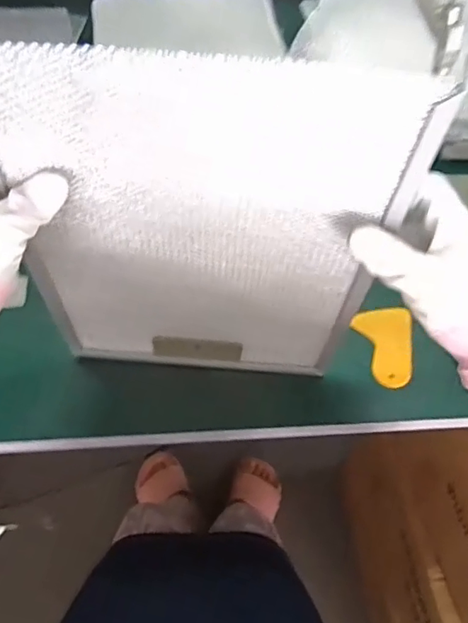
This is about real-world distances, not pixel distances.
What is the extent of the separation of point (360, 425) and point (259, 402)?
0.104m

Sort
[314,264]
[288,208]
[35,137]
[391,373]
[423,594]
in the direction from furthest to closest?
[423,594] > [391,373] > [314,264] > [288,208] > [35,137]

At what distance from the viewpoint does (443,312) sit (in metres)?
0.321

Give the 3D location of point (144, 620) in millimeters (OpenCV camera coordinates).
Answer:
(-97, 337, 583)

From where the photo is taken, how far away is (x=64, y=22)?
2.603ft

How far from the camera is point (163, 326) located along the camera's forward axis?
0.494 metres

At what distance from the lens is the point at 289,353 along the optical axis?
515 millimetres

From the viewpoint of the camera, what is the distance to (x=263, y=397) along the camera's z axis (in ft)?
1.799

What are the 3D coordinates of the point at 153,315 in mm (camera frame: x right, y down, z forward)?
(-73, 4, 487)

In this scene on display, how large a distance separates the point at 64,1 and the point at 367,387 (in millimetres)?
967

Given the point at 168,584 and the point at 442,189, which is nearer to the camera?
the point at 442,189

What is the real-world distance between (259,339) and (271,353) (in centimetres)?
2.2

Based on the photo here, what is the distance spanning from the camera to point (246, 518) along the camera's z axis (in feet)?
2.285

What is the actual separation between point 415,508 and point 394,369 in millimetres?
388

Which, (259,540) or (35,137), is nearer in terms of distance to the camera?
(35,137)

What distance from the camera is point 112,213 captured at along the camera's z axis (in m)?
0.348

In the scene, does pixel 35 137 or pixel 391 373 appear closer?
pixel 35 137

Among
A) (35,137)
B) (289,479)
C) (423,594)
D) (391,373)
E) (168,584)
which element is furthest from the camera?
(289,479)

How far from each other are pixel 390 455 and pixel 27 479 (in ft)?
3.147

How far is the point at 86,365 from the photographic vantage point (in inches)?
21.28

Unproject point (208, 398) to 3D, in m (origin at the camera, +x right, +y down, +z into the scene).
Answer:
(-0.026, 0.091, 0.556)

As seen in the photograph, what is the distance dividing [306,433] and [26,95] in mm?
388

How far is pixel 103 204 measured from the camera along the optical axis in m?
0.341
